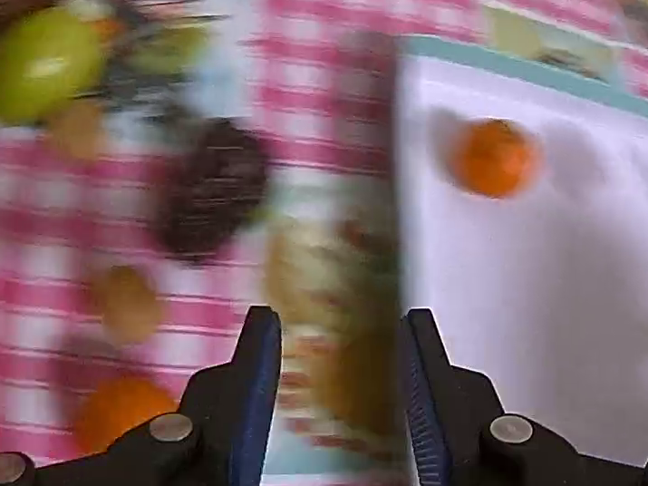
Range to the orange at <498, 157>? 23.2 centimeters.
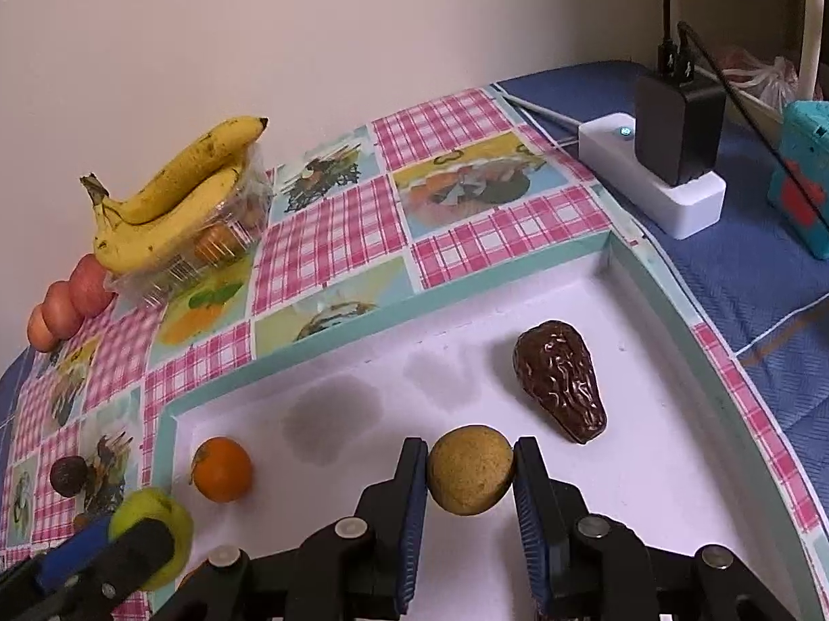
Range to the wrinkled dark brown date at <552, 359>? 17.2 centimeters.
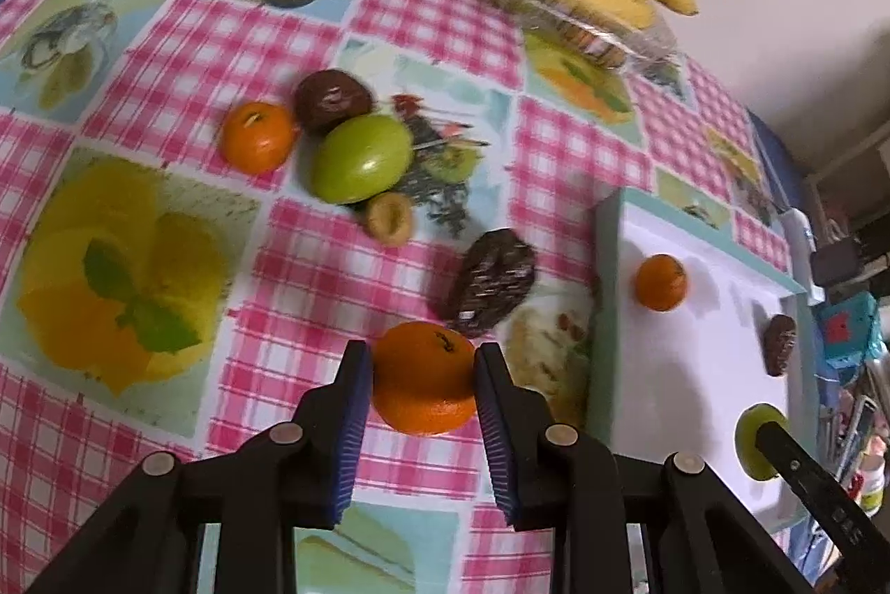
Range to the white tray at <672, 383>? 23.7 centimeters.
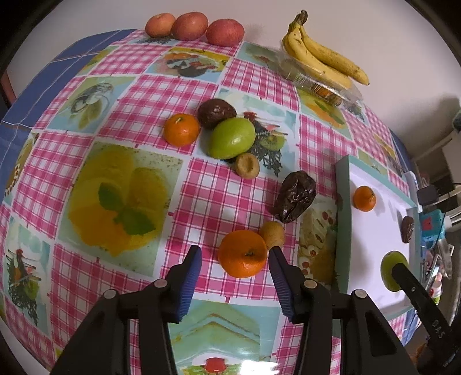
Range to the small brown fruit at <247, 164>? 16.4 centimeters.
